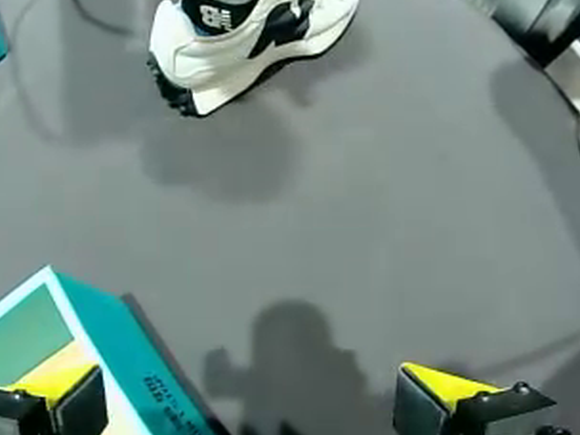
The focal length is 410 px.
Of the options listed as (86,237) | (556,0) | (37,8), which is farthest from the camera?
(556,0)

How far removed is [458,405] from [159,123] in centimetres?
39.6

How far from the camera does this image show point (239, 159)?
0.396 m

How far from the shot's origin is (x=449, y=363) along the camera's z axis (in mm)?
343

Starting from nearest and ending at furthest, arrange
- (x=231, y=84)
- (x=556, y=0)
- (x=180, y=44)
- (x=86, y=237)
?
1. (x=180, y=44)
2. (x=86, y=237)
3. (x=231, y=84)
4. (x=556, y=0)

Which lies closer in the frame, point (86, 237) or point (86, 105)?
point (86, 237)

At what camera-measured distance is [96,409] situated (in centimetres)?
9.9

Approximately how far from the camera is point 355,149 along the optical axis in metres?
0.408

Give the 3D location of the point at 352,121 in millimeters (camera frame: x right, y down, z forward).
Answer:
(66, -103, 420)

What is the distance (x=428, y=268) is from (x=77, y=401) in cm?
34.3

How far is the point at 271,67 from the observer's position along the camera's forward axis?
1.432 feet

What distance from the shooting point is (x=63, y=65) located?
42.4 centimetres

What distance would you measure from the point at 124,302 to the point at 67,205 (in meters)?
0.121

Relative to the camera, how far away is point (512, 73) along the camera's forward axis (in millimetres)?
469

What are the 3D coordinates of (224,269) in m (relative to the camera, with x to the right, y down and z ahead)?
(-0.059, 0.047, 0.358)

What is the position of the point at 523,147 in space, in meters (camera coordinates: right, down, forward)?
(0.286, -0.086, 0.429)

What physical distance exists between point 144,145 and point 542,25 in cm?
89.7

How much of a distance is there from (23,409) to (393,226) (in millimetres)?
358

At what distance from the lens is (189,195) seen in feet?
1.245

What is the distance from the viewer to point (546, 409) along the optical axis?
0.067 m

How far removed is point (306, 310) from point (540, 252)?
0.271 metres

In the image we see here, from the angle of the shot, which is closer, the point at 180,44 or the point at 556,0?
the point at 180,44

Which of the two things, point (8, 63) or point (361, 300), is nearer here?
point (361, 300)
